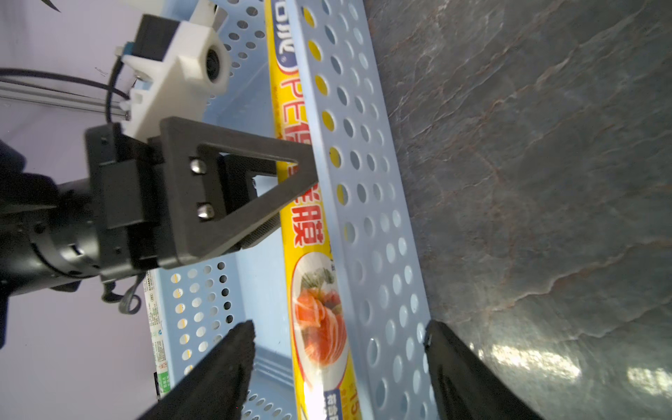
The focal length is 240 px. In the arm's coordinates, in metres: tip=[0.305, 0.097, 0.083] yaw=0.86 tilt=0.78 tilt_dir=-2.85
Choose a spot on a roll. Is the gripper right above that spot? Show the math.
Roll: pixel (316, 291)
Going straight down, the gripper lands at: (410, 283)
Error right in the picture ≈ -0.020 m
Error up in the picture ≈ 0.011 m (as if seen from straight overhead; perspective puts the point's pixel below the landing spot)
Picture right, in the arm's axes = (cos(yaw), sin(yaw)) = (cos(0.86), sin(0.86)) = (0.652, 0.758)
Picture up, in the arm's axes = (-sin(yaw), cos(yaw)) = (-0.758, 0.652)
Move = error right · picture right + error up · picture up = -0.020 · (0.652, 0.758) + 0.011 · (-0.758, 0.652) = (-0.021, -0.008) m
Goal = tip + move = (0.305, 0.097) + (-0.021, -0.008) = (0.284, 0.089) m
Distance to move = √((-0.021)² + (-0.008)²) = 0.022 m
Lined up (within 0.02 m)? 0.022 ≥ 0.02, so no
